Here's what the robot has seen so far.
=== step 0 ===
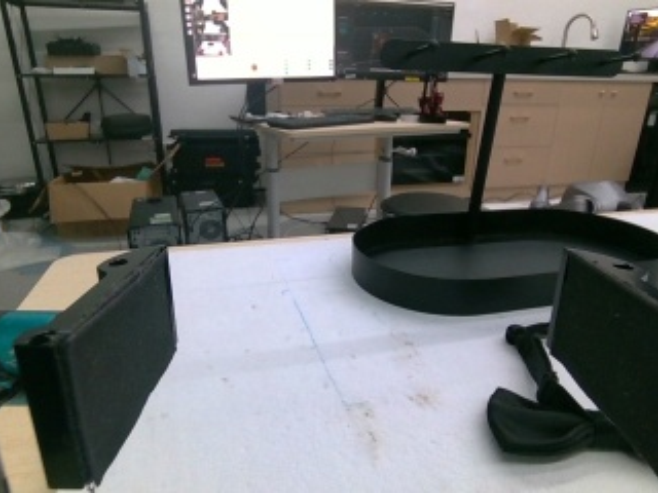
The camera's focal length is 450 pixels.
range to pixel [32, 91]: 269 cm.
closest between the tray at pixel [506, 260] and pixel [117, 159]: The tray at pixel [506, 260].
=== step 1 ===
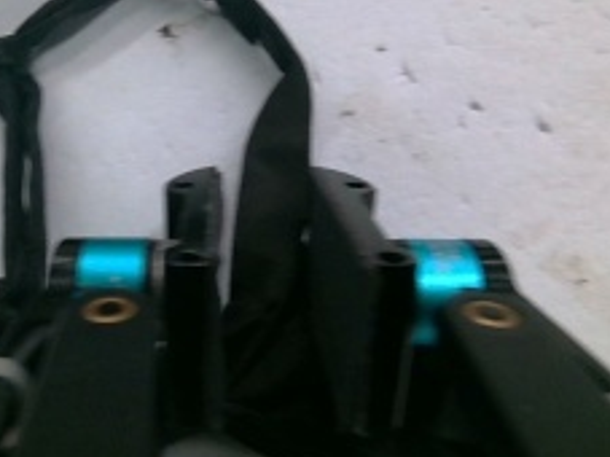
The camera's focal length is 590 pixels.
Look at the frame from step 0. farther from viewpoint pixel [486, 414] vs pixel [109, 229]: Pixel [109, 229].
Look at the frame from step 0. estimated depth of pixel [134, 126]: 268 cm.
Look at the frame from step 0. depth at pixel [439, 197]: 154 cm.
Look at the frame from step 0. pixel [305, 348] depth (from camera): 29 cm.
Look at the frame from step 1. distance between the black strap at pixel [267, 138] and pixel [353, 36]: 5 cm.
